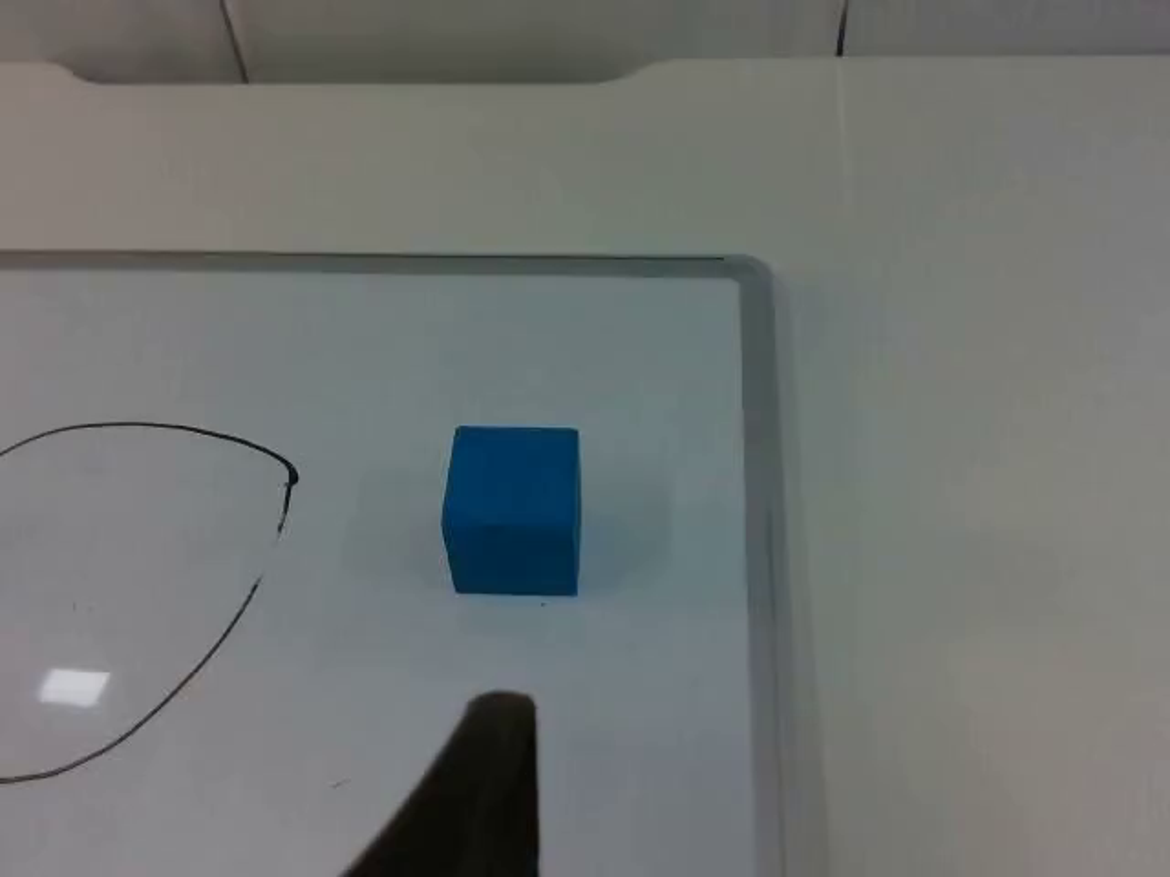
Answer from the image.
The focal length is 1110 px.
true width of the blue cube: 5.2cm.
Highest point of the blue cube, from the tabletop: 5.5cm.
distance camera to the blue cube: 41.9cm.
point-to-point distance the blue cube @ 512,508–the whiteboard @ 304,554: 10.6cm.
